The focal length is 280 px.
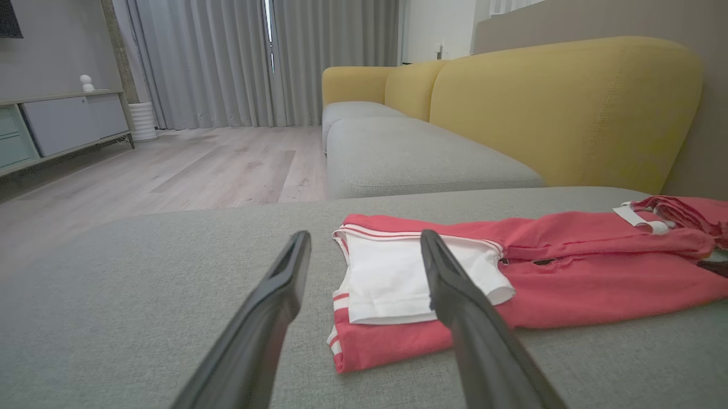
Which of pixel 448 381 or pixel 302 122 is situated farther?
pixel 302 122

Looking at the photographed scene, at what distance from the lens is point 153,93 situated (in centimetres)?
315.7

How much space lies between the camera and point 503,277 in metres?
0.213

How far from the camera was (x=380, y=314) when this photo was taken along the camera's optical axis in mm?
204

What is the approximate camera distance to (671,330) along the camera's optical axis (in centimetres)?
21.6

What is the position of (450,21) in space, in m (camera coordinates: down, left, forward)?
(-1.381, -0.606, 1.918)

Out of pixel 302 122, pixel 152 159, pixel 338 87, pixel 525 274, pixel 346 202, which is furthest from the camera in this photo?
pixel 302 122

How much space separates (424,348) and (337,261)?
0.128m

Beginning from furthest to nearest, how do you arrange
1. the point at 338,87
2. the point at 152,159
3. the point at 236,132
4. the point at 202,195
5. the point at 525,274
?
the point at 236,132
the point at 338,87
the point at 152,159
the point at 202,195
the point at 525,274

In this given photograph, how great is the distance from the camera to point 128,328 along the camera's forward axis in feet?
0.713

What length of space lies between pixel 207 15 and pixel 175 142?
150.2 cm

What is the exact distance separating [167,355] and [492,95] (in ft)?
3.772

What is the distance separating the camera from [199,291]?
25.4 centimetres

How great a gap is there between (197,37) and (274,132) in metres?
1.366

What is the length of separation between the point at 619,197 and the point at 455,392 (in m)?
0.536

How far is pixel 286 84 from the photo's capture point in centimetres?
331.8

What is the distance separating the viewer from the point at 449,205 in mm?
424

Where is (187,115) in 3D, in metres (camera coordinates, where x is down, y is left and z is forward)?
(-1.229, 2.136, 3.310)

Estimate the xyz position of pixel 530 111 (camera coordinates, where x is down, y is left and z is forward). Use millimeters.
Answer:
(-318, -499, 820)

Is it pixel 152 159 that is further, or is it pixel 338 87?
pixel 338 87

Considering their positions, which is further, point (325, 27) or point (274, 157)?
point (325, 27)

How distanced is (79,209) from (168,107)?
2.527m

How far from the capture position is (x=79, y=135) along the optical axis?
1829mm
